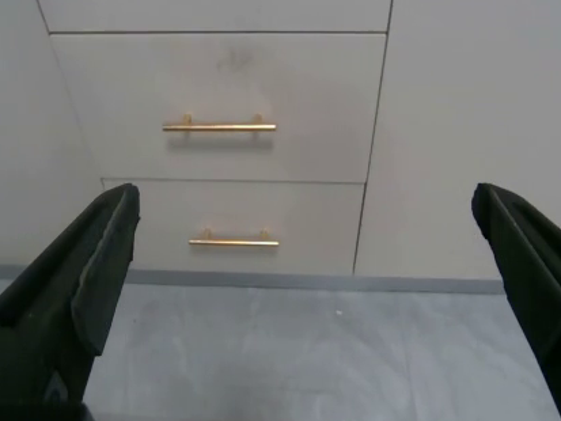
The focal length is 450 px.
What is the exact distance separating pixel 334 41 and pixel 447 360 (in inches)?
23.63

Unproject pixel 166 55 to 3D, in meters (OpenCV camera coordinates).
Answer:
(-0.144, -0.196, 0.553)

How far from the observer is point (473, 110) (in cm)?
60.0

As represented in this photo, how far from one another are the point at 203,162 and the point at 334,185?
20.7 cm

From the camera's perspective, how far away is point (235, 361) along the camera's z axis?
80.6 centimetres

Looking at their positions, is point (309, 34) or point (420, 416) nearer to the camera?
point (309, 34)

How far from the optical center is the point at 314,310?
0.882m

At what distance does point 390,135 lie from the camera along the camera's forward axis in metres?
0.629

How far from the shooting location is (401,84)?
57.6cm

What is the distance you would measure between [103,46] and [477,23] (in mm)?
454

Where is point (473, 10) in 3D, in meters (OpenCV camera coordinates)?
(0.223, -0.232, 0.510)

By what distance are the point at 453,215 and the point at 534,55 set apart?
0.919 feet

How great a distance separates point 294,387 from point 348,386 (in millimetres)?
95

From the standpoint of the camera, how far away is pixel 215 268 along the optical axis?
2.776 feet

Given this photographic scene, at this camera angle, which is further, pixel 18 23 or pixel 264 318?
pixel 264 318

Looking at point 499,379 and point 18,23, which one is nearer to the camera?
point 18,23

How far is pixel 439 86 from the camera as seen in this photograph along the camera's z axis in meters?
0.576

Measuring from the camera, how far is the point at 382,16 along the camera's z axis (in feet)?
1.693

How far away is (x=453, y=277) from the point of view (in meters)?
0.858

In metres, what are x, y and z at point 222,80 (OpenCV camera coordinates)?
(-0.076, -0.170, 0.576)

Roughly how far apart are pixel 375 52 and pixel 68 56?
1.269 ft
